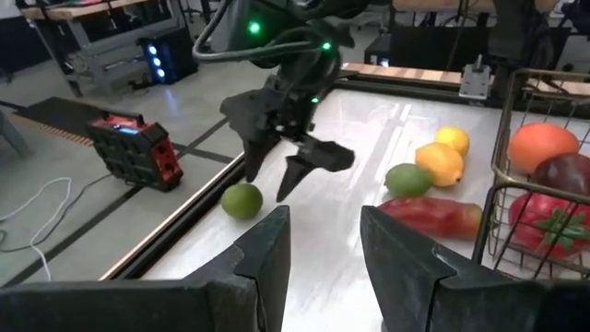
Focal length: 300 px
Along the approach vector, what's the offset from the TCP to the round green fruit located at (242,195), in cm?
25.3
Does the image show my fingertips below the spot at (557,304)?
no
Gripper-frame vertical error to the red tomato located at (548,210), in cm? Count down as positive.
8.5
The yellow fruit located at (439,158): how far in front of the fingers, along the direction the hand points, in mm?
290
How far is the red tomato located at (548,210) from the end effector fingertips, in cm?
30.4
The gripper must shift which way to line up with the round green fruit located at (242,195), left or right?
left
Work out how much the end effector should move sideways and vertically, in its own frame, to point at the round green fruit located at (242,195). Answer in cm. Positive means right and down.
-8.2, 10.7
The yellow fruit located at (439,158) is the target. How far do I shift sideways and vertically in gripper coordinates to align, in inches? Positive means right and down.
7.1, 2.7
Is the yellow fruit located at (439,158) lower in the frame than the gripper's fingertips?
no
